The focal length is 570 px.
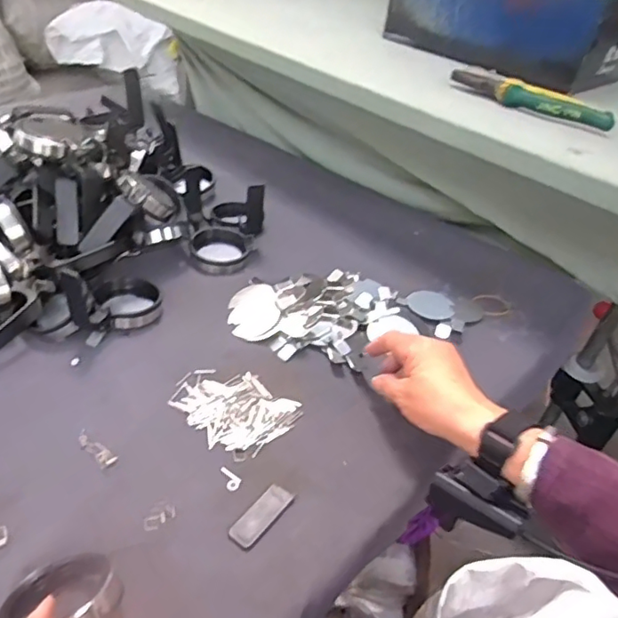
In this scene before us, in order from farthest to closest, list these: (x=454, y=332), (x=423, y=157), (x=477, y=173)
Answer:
(x=423, y=157) → (x=477, y=173) → (x=454, y=332)

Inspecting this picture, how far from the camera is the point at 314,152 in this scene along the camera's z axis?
1029 mm

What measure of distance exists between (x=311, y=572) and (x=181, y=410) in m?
0.18

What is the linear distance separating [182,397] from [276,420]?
8.9 cm

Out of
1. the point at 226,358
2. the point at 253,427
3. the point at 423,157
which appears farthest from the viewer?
the point at 423,157

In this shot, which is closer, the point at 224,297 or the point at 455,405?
the point at 455,405

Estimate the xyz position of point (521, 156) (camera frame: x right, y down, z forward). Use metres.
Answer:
(0.217, -0.155, 0.594)

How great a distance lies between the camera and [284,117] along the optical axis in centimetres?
102.6

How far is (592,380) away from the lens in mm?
989

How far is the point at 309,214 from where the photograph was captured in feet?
2.68

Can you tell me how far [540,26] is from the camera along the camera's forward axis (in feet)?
2.53

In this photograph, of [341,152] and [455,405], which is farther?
[341,152]

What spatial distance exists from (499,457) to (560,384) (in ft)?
2.38

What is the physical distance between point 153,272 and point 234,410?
23.6 cm

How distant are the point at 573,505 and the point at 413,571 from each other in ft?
1.72

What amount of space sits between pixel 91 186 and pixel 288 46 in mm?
494

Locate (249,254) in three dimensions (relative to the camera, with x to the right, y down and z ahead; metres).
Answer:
(-0.074, -0.067, 0.709)

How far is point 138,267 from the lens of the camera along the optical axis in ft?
2.18

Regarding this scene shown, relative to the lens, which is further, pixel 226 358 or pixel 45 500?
pixel 226 358

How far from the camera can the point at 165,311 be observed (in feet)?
2.01

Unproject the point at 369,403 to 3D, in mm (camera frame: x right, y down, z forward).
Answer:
(57, 90, 533)

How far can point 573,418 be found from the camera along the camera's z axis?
1.02 meters

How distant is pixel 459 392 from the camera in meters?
0.44
